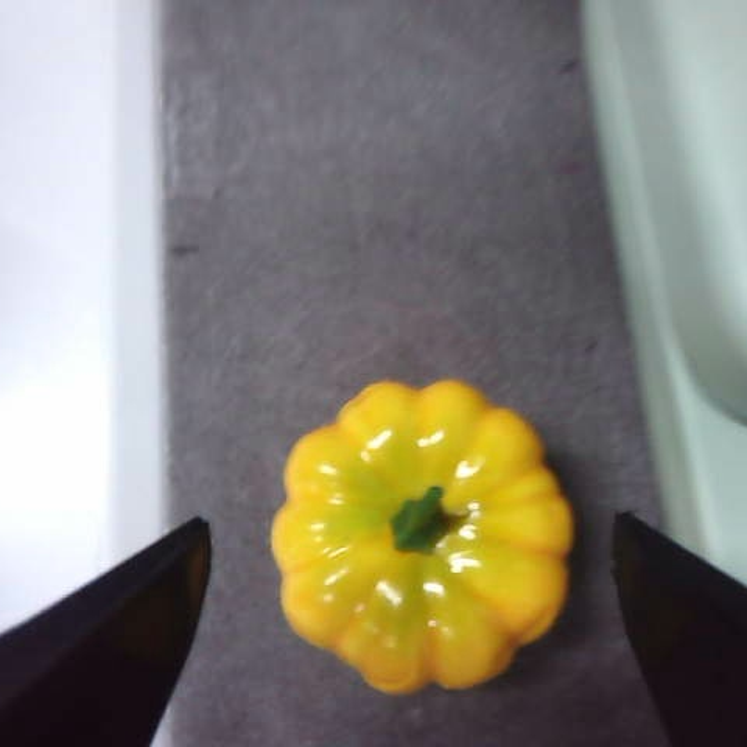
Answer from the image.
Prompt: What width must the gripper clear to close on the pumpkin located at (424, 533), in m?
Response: 0.074 m.

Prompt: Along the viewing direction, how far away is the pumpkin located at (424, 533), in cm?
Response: 16.5 cm.

